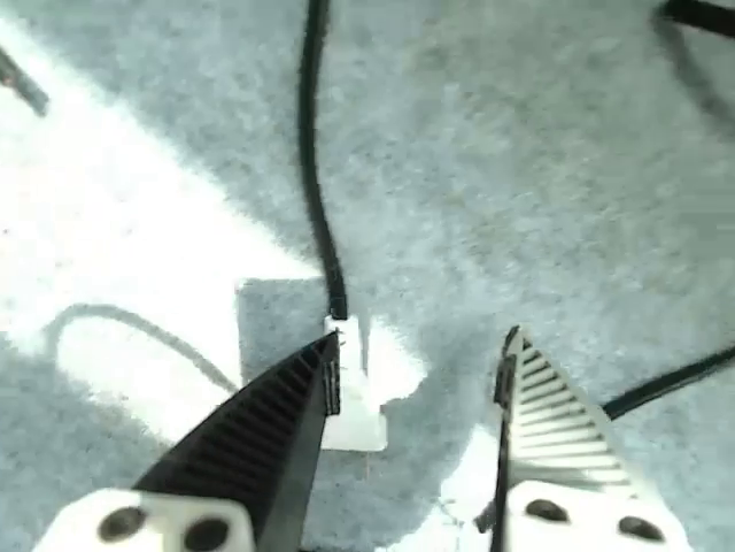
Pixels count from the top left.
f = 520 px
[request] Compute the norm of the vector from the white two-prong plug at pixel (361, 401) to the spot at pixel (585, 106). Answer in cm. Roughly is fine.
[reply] 10 centimetres.
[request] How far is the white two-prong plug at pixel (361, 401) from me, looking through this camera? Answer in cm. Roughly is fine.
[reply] 16 centimetres.
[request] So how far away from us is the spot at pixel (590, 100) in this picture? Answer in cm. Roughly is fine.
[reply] 13 centimetres.
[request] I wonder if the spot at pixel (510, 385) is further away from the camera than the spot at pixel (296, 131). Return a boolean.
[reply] False
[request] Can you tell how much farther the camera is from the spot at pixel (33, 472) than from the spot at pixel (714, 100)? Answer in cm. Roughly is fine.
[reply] 4 centimetres.
